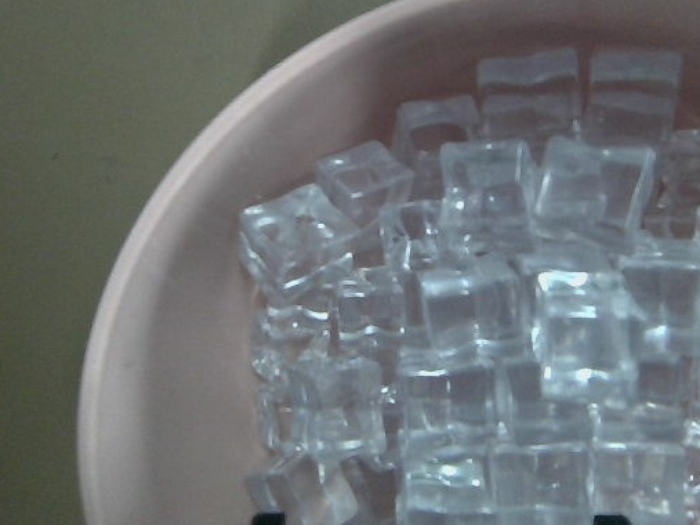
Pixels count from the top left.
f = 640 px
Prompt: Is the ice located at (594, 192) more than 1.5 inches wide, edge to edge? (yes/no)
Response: No.

